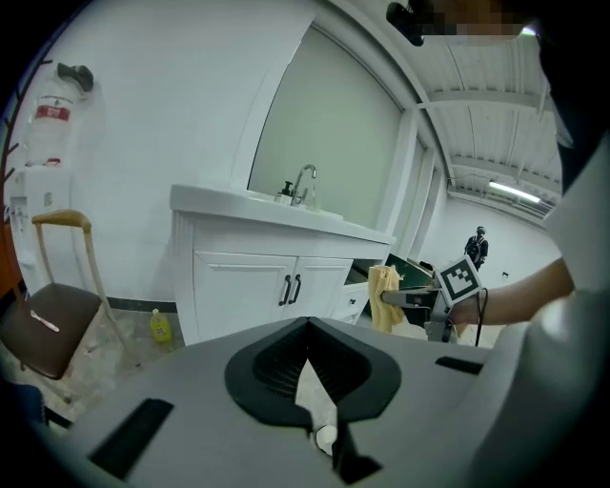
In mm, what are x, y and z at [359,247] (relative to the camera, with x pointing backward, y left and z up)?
(-616, -243, -11)

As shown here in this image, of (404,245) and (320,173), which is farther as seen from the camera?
(404,245)

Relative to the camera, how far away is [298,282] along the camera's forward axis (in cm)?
46.9

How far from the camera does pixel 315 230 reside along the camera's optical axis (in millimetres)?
452

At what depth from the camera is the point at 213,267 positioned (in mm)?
323

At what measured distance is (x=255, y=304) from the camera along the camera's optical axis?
1.415 ft

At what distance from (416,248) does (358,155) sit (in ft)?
8.897

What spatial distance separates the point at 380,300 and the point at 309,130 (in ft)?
3.886

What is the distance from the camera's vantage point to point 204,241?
0.293 metres

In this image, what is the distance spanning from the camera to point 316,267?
0.516m

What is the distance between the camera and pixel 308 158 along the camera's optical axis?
3.269ft

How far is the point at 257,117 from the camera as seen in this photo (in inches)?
24.41

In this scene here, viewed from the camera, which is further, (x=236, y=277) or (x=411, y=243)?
(x=411, y=243)

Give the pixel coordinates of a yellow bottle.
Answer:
(160,327)

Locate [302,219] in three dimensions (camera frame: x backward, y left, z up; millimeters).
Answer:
(-379, 6, 67)

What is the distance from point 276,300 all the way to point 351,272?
0.644 metres

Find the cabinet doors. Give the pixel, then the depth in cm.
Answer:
[243,286], 38.8 cm

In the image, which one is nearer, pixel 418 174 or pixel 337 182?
pixel 337 182

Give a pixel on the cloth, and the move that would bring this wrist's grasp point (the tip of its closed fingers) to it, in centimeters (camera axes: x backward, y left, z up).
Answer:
(376, 311), offset (-18.4, -15.4, -9.9)

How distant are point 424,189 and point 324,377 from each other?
10.214ft
